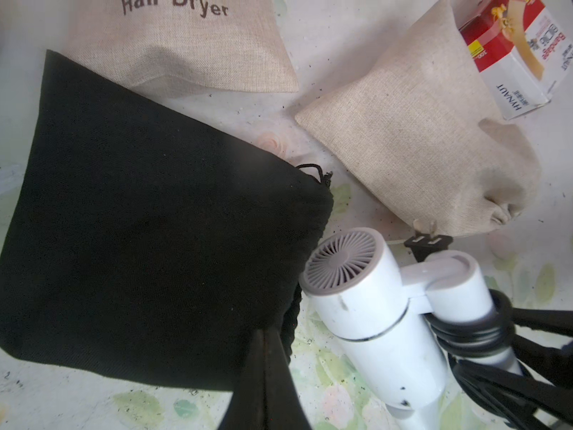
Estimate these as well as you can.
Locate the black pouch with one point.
(x=153, y=241)

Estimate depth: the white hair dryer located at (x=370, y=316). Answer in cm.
About 15.8 centimetres.

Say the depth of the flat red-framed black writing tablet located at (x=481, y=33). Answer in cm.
Not in view.

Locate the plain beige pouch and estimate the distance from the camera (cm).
(x=414, y=149), 22.0 centimetres

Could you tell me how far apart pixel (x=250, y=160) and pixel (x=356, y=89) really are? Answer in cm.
About 11.5 centimetres.

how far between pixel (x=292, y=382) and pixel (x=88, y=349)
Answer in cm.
About 19.4 centimetres.

